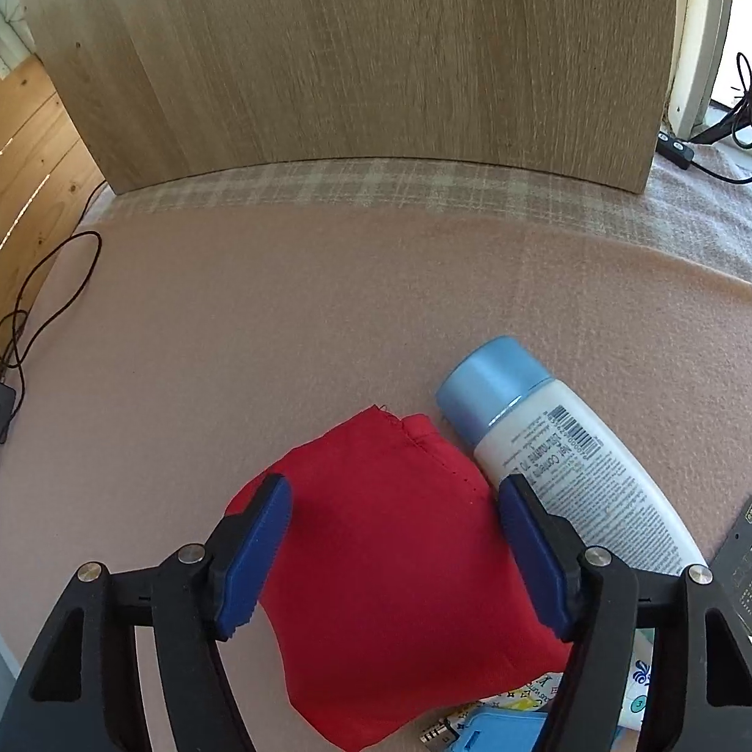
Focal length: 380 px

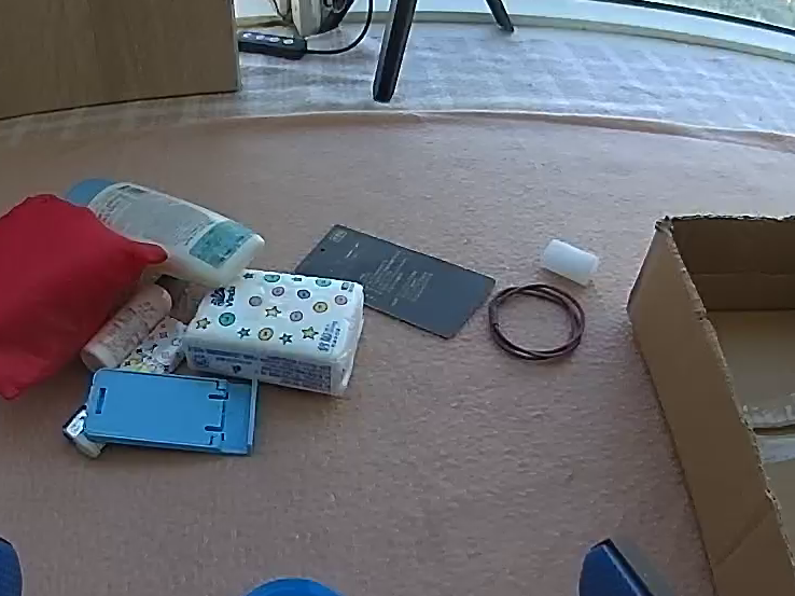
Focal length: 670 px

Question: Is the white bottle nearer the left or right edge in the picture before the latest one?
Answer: Right.

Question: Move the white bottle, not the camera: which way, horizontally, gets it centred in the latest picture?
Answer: Right.

